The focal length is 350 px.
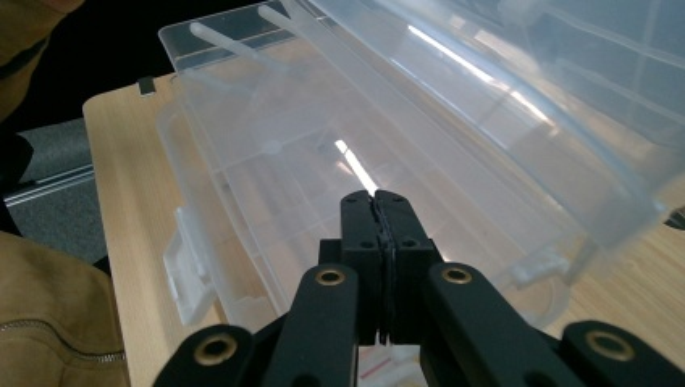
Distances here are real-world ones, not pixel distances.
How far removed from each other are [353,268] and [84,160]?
5.126 feet

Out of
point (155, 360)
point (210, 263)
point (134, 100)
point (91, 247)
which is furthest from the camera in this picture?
point (91, 247)

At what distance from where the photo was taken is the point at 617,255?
311mm

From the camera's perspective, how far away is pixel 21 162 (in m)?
0.378

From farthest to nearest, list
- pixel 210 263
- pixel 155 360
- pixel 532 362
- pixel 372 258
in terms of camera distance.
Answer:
pixel 155 360 > pixel 210 263 > pixel 372 258 > pixel 532 362

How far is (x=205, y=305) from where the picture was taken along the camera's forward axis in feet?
0.753

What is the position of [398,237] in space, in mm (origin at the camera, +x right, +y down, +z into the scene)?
(13, 11, 83)

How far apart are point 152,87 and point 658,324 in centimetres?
64.5

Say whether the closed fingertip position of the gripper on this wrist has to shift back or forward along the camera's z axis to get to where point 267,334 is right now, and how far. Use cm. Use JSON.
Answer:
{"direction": "back", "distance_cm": 4.9}

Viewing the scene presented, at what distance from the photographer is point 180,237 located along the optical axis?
26.5 cm

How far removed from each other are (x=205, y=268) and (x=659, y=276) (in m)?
0.383

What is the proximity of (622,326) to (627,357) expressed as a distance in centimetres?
31.2

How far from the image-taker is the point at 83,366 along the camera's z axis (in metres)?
0.292

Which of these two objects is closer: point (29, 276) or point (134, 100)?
point (29, 276)

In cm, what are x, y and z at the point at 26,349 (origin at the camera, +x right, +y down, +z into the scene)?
(-22.2, 11.0, 24.6)

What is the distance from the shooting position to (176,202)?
38.4cm

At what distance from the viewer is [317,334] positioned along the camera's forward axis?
0.188 feet

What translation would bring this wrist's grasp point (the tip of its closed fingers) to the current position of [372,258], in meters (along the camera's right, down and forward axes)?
(-0.002, 0.008, -0.032)

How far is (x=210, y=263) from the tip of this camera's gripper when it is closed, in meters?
0.143

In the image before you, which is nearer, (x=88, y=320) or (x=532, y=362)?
(x=532, y=362)

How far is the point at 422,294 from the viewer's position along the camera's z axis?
80mm

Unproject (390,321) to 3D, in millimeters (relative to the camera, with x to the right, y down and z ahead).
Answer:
(11, 30, 81)

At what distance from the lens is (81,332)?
309mm

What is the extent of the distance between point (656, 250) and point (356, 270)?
38.8 cm

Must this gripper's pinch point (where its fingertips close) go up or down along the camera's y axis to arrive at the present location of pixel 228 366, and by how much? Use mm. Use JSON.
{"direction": "down", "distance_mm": 19}

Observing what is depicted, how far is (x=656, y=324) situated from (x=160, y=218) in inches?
18.29
